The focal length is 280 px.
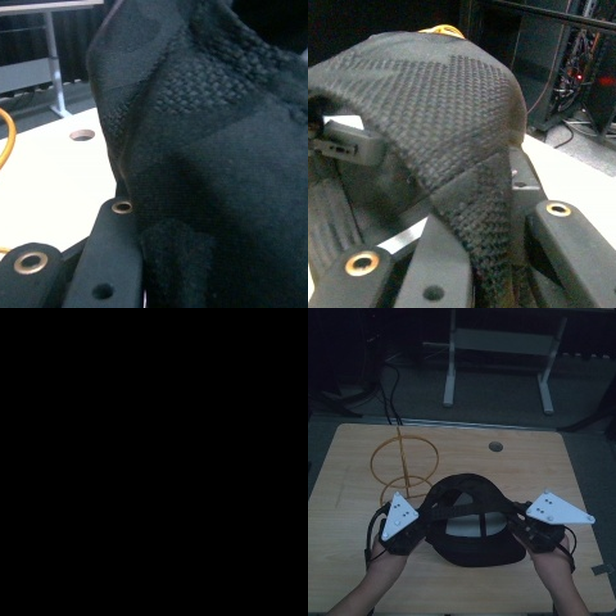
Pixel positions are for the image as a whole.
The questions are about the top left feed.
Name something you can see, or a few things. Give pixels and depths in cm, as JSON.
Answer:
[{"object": "fabric", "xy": [259, 161], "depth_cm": 5.8}]

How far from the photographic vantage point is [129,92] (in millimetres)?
76

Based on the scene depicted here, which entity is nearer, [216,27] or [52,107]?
[216,27]

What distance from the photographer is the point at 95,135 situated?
531 millimetres

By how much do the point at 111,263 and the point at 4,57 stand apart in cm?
212.3

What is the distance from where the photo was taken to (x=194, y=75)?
0.066m

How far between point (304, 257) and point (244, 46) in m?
0.045

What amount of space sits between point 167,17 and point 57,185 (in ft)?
1.224

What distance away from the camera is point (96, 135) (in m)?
0.532

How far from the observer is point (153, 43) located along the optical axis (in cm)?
7.3

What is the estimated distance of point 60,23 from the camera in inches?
83.69

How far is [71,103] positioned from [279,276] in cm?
221.1

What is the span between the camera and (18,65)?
163.4 centimetres

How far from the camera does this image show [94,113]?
60.8 centimetres

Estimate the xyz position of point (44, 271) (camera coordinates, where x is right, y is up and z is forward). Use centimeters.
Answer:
(-2.5, -2.6, 6.1)

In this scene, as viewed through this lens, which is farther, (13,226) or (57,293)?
(13,226)

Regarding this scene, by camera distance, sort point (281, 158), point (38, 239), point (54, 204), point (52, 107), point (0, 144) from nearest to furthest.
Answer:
point (281, 158)
point (38, 239)
point (54, 204)
point (0, 144)
point (52, 107)

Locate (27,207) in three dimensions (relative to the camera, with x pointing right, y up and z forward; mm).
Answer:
(-171, -72, 364)
